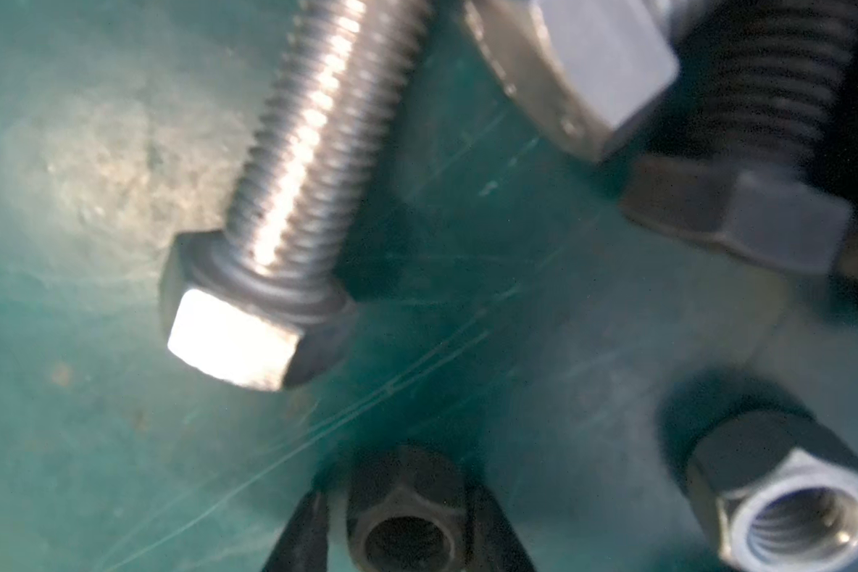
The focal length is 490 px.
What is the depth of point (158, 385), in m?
0.087
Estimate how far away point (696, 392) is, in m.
0.083
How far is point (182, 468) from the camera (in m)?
0.093
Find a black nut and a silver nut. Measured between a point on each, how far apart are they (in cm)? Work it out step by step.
Black nut: at (406, 509), depth ≈ 8.0 cm
Silver nut: at (782, 491), depth ≈ 7.5 cm
Offset across the image ≈ 5.8 cm
Depth offset = 8.0 − 7.5 = 0.5 cm
Straight-line distance = √(offset across the image² + depth offset²) = √(5.8² + 0.5²) = 5.8 cm
